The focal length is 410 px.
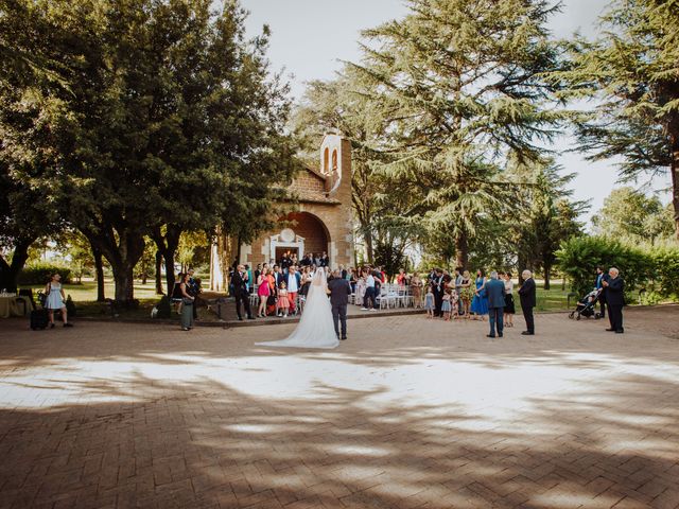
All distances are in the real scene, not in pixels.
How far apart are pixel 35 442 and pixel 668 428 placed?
21.8 feet

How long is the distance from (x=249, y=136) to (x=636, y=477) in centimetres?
1419

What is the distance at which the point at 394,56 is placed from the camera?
72.0 feet

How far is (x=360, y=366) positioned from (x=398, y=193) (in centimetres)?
1833

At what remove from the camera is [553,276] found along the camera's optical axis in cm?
4547

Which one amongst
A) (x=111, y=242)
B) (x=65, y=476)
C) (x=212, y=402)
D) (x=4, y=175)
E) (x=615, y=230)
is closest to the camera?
(x=65, y=476)

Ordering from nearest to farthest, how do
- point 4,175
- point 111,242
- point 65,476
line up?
point 65,476, point 4,175, point 111,242

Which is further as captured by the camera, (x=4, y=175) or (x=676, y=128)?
(x=676, y=128)

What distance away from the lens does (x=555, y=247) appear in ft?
106

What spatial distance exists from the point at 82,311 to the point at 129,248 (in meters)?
3.59

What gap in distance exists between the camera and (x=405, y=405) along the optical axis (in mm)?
5180

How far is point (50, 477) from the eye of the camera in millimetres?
3480

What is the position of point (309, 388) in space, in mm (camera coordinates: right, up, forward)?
(-444, -1971, 5988)

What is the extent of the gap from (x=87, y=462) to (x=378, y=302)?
44.5 feet

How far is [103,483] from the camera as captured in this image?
3381 millimetres

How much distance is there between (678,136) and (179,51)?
21899mm

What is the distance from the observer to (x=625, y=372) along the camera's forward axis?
21.9 feet

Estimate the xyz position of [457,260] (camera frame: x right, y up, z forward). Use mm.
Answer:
(6526, -322, 22500)

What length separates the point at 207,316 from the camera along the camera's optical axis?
564 inches

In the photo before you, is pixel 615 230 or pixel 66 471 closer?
pixel 66 471

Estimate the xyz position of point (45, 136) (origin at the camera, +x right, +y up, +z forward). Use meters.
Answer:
(-9.23, 3.71, 12.79)

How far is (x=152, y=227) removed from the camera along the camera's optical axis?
1542 centimetres

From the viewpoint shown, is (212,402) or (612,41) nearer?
(212,402)
